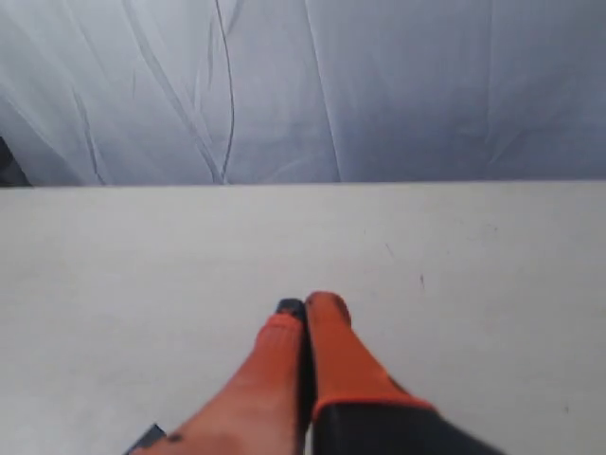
Check which of the surface at <498, 59> and the surface at <109, 77> is farther from the camera. Reply in plain English.
Between the surface at <498, 59> and the surface at <109, 77>, the greater distance from the camera belongs to the surface at <109, 77>.
I'm trying to figure out if the surface at <358, 318> or the surface at <543, 404> is closer to the camera. Which? Reply in plain English.
Between the surface at <358, 318> and the surface at <543, 404>, the one more in the foreground is the surface at <543, 404>.
For this image, is the camera closer to the surface at <253, 439> or not, when compared with the surface at <345, 123>? Write 1 for yes and 0 for no.
1
how far apart the surface at <498, 59> and the surface at <543, 404>
In inches, please. Reply in plain English.
In the real scene, the surface at <498, 59> and the surface at <543, 404> are separated by 17.6 in, point to point.
